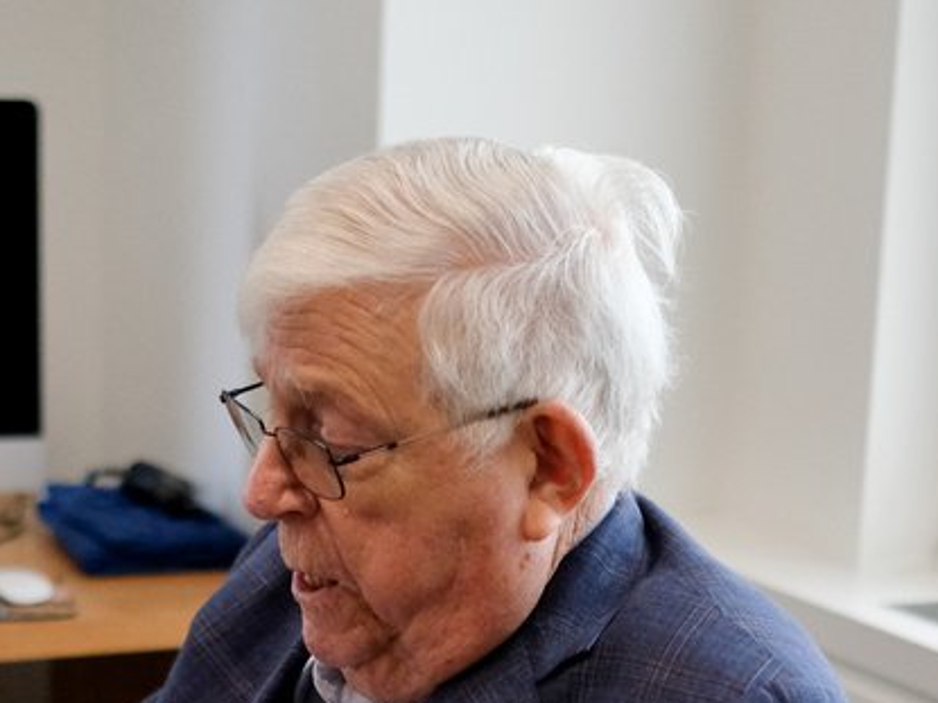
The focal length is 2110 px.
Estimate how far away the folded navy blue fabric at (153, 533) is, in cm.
257.2
